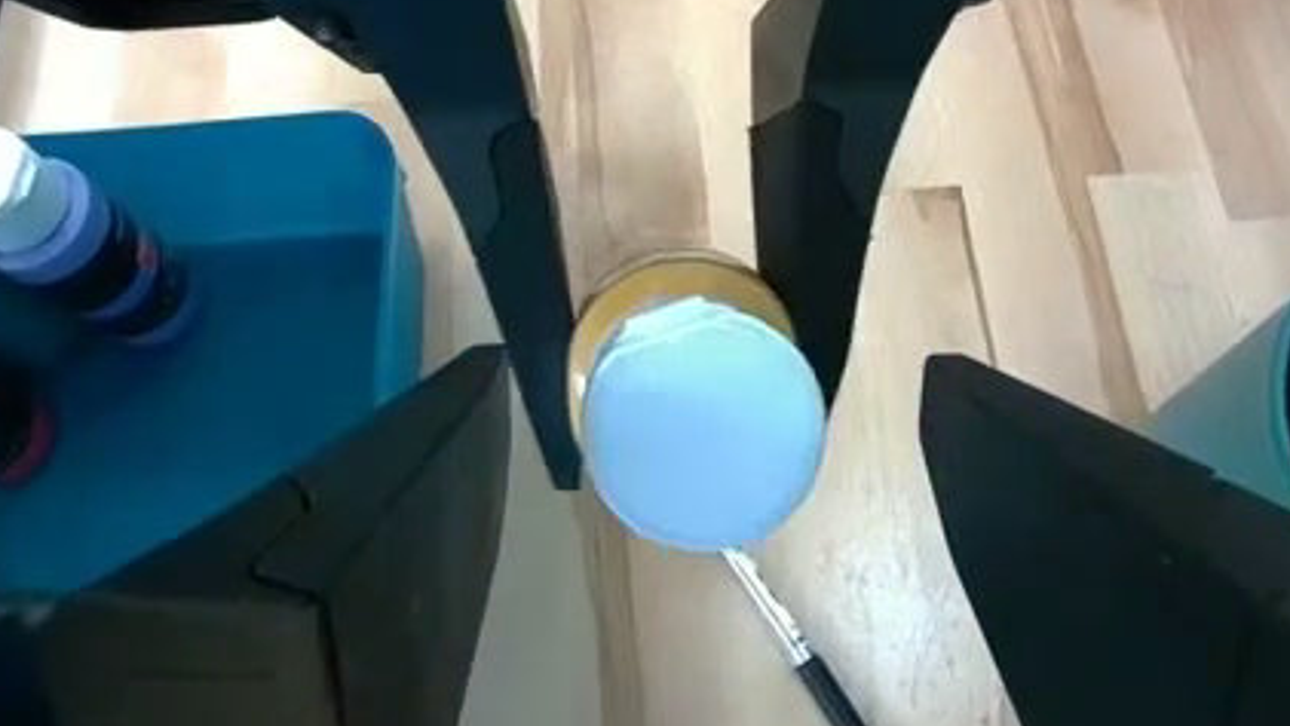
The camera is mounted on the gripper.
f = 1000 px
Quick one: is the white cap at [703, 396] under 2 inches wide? Yes
